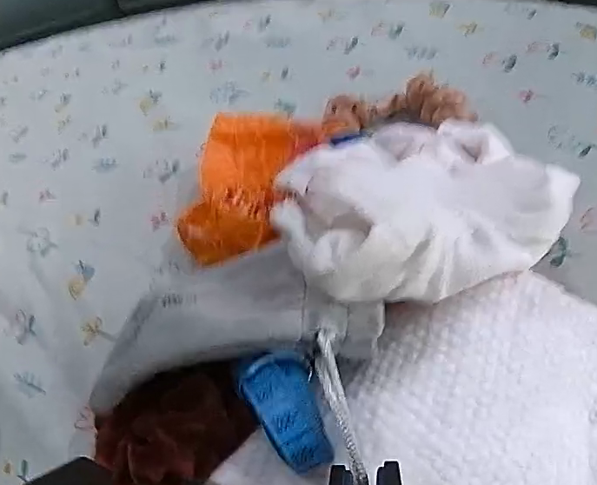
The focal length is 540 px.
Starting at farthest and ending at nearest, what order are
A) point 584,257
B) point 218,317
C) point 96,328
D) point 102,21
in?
point 102,21 > point 96,328 > point 584,257 > point 218,317

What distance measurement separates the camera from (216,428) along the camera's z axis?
147 mm

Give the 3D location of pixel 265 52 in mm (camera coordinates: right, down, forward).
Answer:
(-24, -127, 343)

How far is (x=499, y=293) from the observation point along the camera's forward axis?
0.150 meters

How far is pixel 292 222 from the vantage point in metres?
0.164

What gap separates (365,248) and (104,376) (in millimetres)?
88

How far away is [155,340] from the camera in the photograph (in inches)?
5.96

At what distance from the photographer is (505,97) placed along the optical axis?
0.867ft

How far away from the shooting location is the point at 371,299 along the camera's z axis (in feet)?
0.470

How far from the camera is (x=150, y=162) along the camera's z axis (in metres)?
0.298

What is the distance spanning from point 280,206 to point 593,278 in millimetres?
124

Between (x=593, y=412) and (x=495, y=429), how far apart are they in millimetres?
37

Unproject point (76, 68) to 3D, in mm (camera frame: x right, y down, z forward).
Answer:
(-186, -152, 412)

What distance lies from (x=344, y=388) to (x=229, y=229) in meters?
0.094

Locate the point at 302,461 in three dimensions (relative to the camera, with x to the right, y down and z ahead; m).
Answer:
(0.000, 0.056, 0.130)

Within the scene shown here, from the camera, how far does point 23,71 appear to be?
0.451 meters

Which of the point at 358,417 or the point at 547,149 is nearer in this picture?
the point at 358,417

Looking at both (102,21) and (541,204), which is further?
(102,21)

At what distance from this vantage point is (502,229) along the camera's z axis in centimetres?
15.3

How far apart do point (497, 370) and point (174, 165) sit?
0.210 m

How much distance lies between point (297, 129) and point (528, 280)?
130 mm

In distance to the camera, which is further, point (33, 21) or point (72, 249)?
point (33, 21)

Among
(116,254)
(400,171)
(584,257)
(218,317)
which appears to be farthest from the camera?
(116,254)
